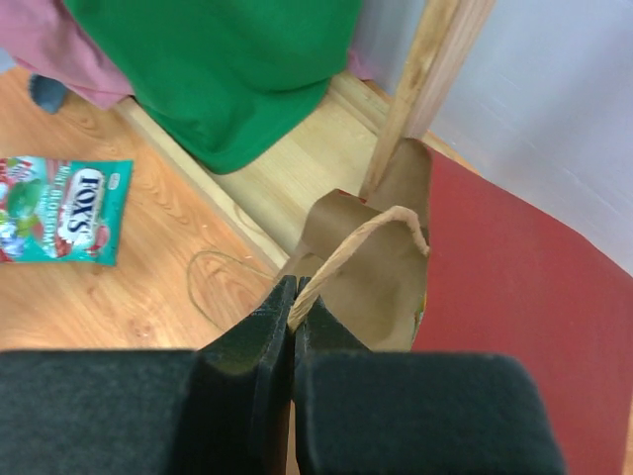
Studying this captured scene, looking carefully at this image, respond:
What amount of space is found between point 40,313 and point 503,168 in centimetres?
55.0

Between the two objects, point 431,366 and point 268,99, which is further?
point 268,99

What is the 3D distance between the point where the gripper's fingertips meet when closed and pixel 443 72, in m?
0.158

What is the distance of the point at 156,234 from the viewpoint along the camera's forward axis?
445 millimetres

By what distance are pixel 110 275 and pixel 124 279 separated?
16 millimetres

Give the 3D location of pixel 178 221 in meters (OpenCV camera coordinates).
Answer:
(-0.159, -0.016, 0.452)

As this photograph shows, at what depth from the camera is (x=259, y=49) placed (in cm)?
41.1

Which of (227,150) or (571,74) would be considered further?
(227,150)

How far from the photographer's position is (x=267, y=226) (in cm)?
44.9

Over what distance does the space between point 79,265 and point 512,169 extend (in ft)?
1.676

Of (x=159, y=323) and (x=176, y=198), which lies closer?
(x=159, y=323)

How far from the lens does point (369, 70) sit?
0.530 m

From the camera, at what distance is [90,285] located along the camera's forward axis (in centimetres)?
41.9

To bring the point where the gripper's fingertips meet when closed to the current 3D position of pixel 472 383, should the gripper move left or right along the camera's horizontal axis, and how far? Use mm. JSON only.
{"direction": "right", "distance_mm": 20}

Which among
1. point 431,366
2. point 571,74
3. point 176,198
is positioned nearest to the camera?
point 431,366

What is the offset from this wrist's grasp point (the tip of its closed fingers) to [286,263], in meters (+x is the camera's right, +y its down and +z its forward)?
(-0.021, 0.009, 0.234)

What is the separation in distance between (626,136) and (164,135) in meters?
0.455

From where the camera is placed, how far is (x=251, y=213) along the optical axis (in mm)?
454

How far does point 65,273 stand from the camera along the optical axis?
42.3 centimetres

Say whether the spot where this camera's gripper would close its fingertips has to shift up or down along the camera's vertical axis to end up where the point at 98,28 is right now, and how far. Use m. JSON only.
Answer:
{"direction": "up", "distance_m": 0.200}

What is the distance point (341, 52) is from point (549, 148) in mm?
248

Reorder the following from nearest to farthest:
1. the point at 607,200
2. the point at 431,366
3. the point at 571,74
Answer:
the point at 431,366
the point at 571,74
the point at 607,200

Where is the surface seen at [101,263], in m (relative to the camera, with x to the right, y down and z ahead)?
(-0.232, 0.031, 0.418)

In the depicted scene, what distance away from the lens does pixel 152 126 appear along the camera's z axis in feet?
1.433

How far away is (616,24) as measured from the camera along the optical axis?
29.2 centimetres

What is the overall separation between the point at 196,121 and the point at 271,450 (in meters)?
0.415

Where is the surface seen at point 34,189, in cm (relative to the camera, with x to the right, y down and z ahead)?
(-31.0, -5.1, 42.1)
